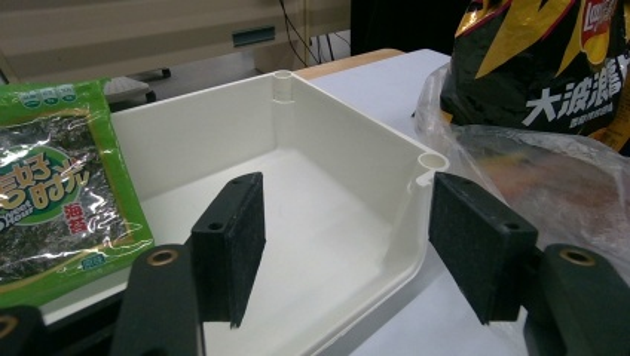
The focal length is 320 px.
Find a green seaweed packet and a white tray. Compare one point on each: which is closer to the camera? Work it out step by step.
Green seaweed packet: at (75, 233), depth ≈ 20.0 cm
White tray: at (346, 171), depth ≈ 28.2 cm
Comparison: 20.0 < 28.2
Closer to the camera: green seaweed packet
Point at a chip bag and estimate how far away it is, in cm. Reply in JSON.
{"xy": [534, 79], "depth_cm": 21.2}
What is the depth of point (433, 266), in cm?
23.2
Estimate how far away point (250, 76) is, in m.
2.029
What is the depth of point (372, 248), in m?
0.243
